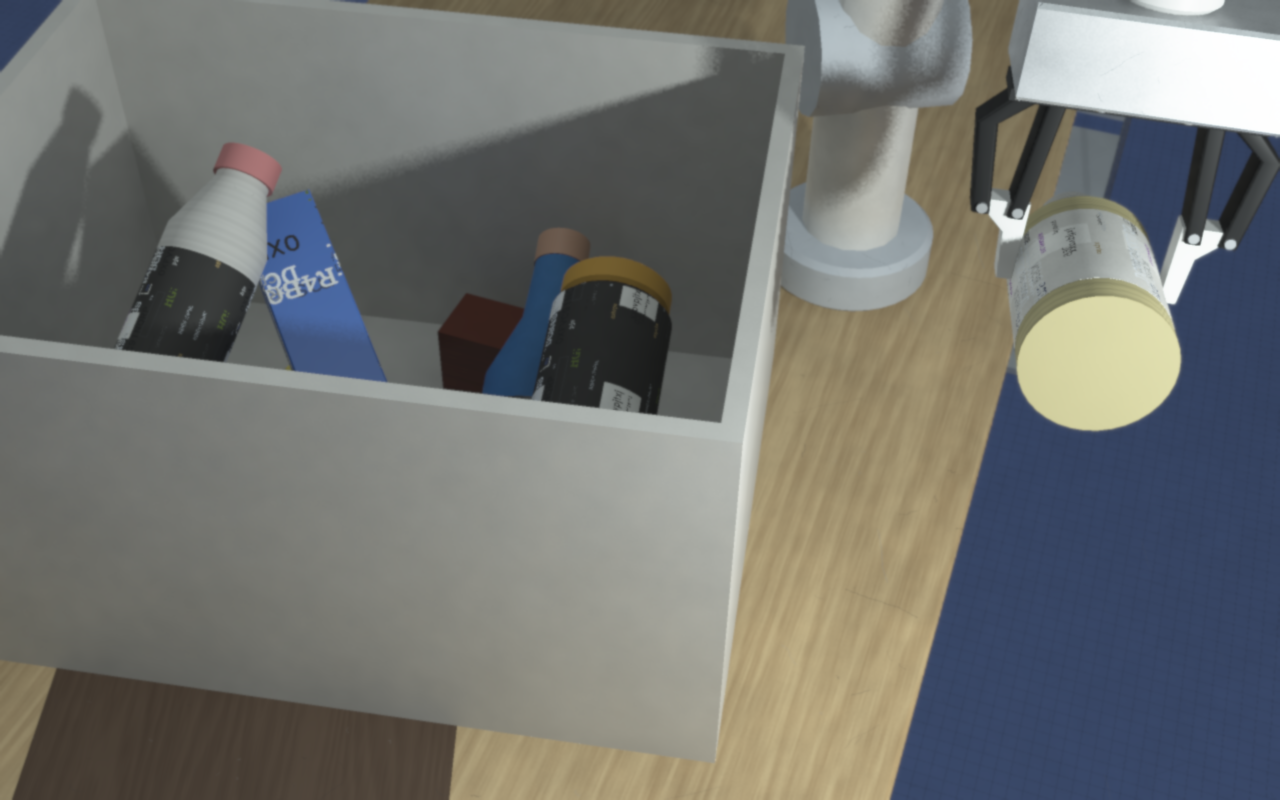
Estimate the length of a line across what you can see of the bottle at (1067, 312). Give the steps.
True size ≈ 6.0 cm
Edges: (1011, 320), (1165, 300)
Size in the image = √((1165 - 1011)² + (320 - 300)²) = 155 px
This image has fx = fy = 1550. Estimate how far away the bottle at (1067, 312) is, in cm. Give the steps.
Distance from the camera = focal length × true size / size in the image = 1550 × 6.0 / 155 = 60.0 cm
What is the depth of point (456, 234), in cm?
93.0
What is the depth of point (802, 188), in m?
1.040
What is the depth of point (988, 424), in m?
0.929
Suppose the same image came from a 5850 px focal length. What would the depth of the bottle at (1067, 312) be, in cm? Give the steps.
Distance from the camera = focal length × true size / size in the image = 5850 × 6.0 / 155 = 226.5 cm
